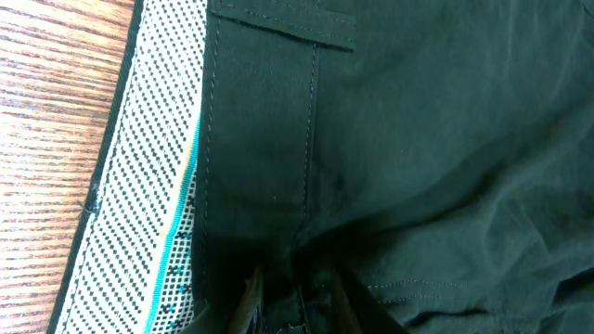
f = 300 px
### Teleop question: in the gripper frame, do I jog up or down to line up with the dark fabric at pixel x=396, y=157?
Up.

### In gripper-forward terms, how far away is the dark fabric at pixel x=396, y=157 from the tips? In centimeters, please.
3.8 centimeters.

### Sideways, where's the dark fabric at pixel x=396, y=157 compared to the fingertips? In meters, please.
Right: 0.040 meters.

